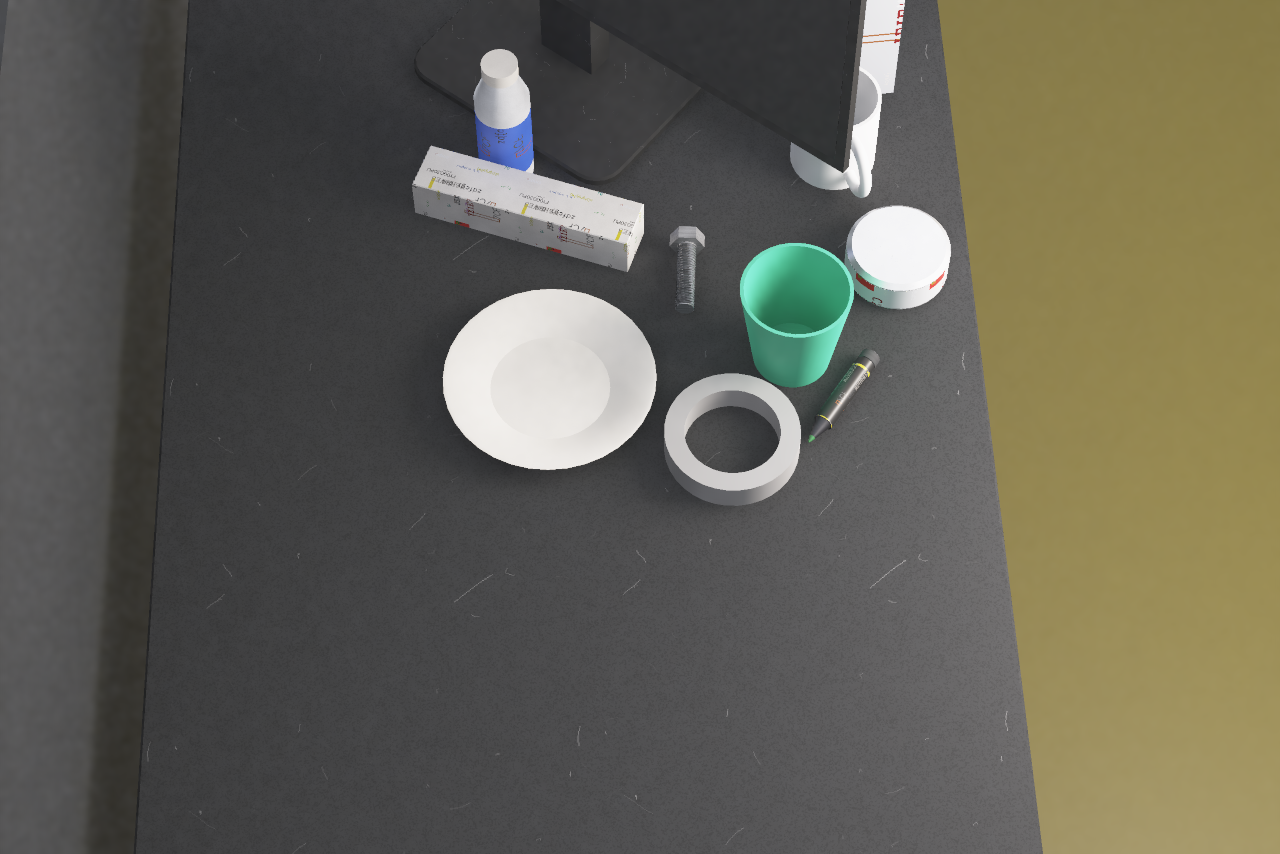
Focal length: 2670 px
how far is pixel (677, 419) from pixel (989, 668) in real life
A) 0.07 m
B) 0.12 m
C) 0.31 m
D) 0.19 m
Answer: C
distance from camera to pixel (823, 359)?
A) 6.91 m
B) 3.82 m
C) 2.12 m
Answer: C
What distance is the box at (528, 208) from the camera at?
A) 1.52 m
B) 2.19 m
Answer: B
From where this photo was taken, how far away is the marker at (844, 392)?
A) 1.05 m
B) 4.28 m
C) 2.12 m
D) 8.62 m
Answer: C
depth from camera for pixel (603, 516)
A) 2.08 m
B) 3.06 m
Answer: A
